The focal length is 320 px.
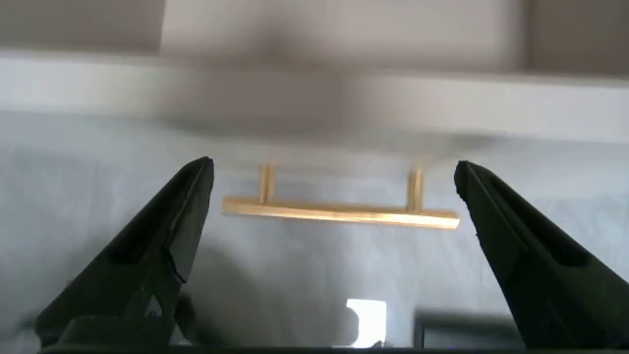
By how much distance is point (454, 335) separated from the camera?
648 mm

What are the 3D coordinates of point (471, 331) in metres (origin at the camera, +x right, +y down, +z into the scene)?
(0.323, 0.320, 0.647)

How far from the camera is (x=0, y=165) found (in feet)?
2.323

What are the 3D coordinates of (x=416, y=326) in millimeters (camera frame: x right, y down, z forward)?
(213, 313, 657)

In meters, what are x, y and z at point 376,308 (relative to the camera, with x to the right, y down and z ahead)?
(0.130, 0.271, 0.651)

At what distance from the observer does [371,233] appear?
0.651 metres

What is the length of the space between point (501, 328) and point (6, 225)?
42.39 inches

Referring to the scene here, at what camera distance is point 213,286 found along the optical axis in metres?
0.619

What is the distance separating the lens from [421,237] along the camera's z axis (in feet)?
2.193

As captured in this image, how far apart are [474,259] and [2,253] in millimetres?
1016

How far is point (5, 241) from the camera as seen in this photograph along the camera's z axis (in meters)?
0.694

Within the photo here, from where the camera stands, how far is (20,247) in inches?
26.72

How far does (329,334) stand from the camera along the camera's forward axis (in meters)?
0.658

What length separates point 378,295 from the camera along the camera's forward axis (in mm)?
644
